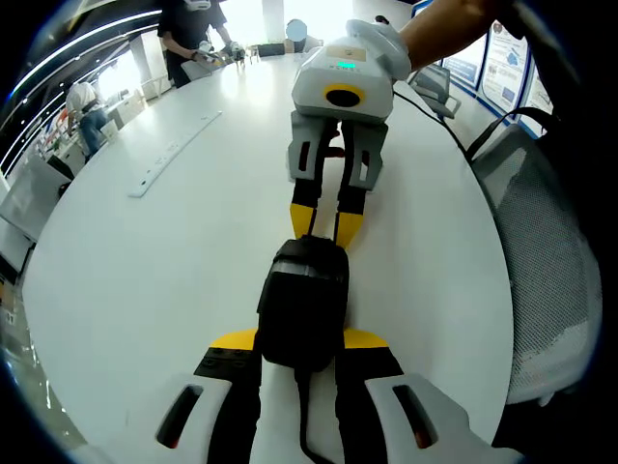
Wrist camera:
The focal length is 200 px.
- The point at <249, 92> vs the tape measure at <304, 301>: is the first one farther from the camera? (Y/N)
- Y.
- The point at <311, 105> vs the point at <309, 69>: is the first one farther from the camera? (Y/N)
- Y.
- The point at <213, 87> vs the point at <167, 162>: is the first one farther from the camera? (Y/N)
- Y.
- At what distance from the camera does the point at <222, 203> appear in mm?
- 239 mm.
- Could you check if the point at <224, 205> is closer to the camera than 400 mm? (Y/N)
- Y.
- The point at <222, 203> to the tape measure at <304, 301>, how far in mm?
- 194 mm.
